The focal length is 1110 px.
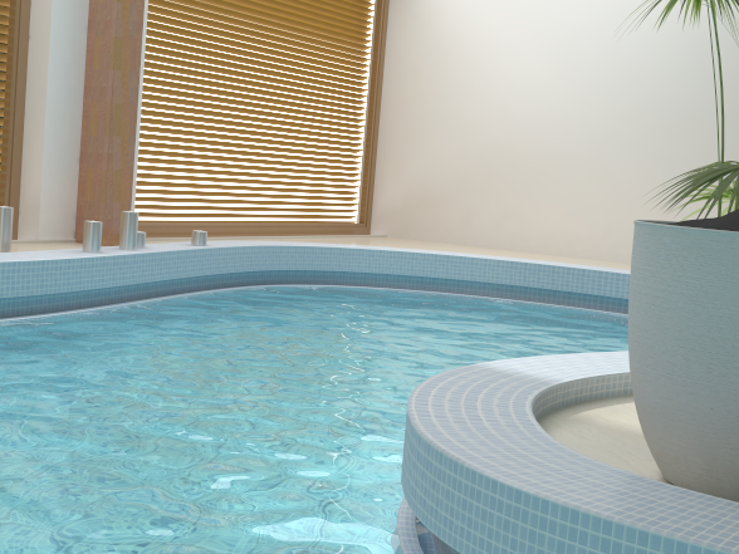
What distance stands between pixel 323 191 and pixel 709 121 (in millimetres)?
4084

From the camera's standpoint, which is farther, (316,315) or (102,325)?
(316,315)

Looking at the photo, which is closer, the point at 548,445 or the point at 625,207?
the point at 548,445

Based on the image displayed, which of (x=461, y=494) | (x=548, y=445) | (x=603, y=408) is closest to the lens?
(x=461, y=494)

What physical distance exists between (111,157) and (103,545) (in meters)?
5.97

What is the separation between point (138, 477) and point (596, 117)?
9.02 m

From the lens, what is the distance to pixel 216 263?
824cm

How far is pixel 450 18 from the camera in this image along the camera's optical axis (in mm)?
12323

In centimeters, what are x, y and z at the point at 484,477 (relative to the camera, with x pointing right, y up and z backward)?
(25, -44, -247)

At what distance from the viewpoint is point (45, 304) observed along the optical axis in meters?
6.48

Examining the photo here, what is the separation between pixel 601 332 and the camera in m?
7.83

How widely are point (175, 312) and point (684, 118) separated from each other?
621 cm

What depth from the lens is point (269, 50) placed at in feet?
36.8

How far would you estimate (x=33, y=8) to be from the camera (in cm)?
813

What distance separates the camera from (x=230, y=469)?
3.53 metres

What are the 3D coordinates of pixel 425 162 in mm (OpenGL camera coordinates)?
(621, 1283, -12544)

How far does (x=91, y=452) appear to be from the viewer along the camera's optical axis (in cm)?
357

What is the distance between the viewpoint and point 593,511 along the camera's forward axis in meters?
2.25

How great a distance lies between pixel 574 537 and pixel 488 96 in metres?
10.2

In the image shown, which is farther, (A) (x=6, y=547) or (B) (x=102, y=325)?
(B) (x=102, y=325)

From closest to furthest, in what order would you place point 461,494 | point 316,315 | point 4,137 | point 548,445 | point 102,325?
point 461,494
point 548,445
point 102,325
point 316,315
point 4,137

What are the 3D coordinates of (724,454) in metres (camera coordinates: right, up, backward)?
(0.81, -0.40, -2.62)

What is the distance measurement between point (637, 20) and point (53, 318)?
7.28m
